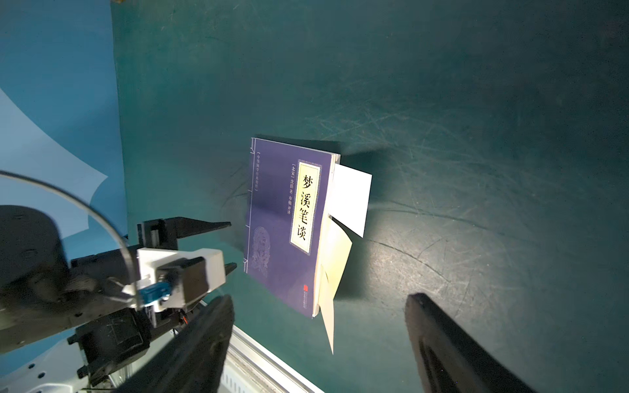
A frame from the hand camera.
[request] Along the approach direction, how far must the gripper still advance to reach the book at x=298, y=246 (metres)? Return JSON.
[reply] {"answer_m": 0.142}
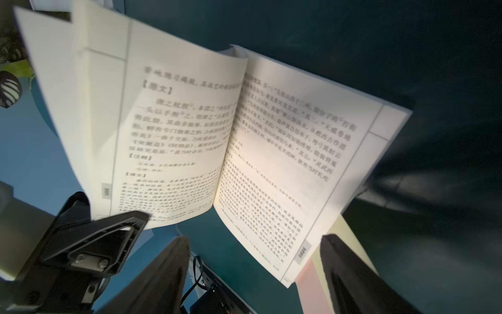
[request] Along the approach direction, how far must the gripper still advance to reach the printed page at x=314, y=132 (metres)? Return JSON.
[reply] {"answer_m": 0.046}
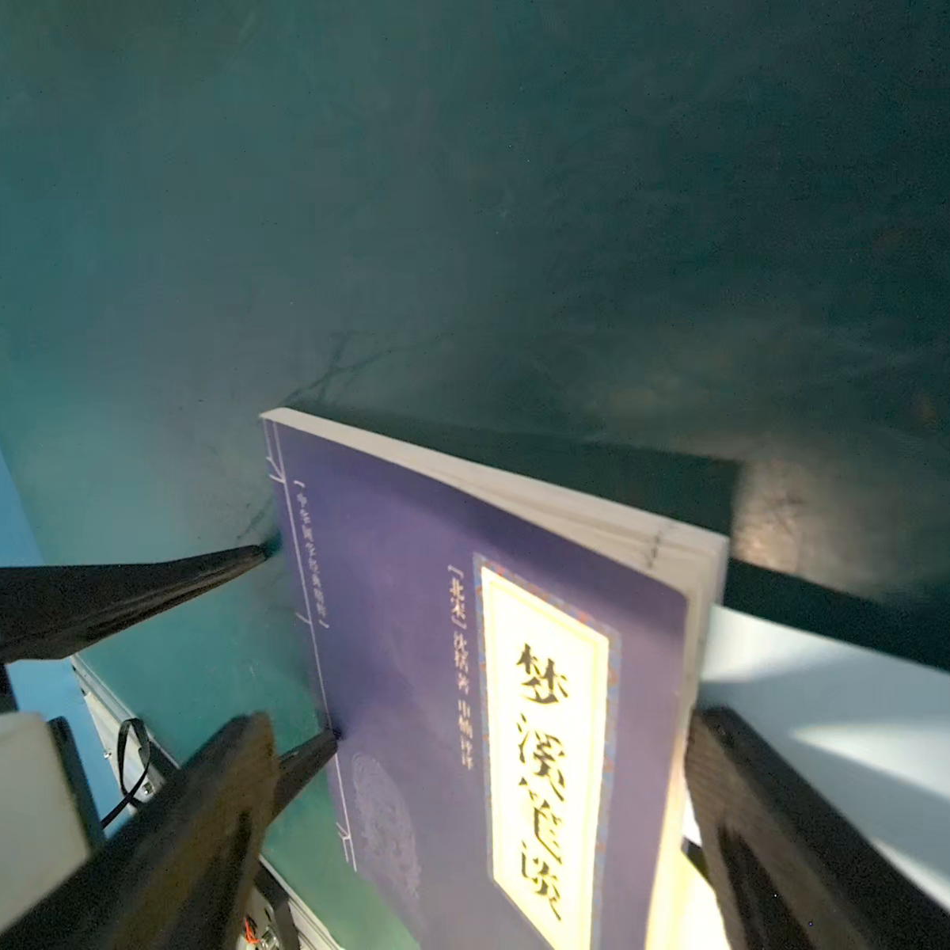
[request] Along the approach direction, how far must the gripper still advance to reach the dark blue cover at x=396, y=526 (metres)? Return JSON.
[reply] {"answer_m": 0.048}
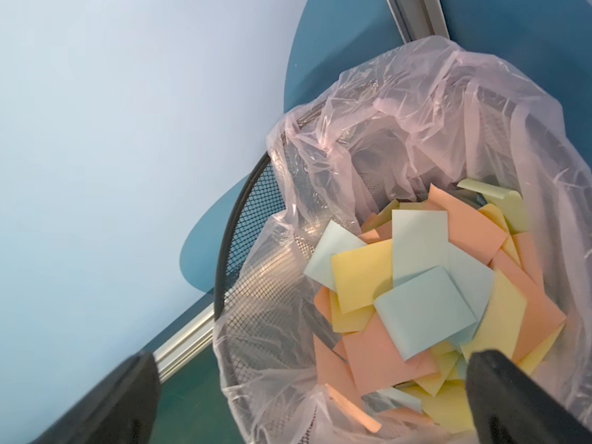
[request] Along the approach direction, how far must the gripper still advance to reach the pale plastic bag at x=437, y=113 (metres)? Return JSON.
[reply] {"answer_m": 0.165}
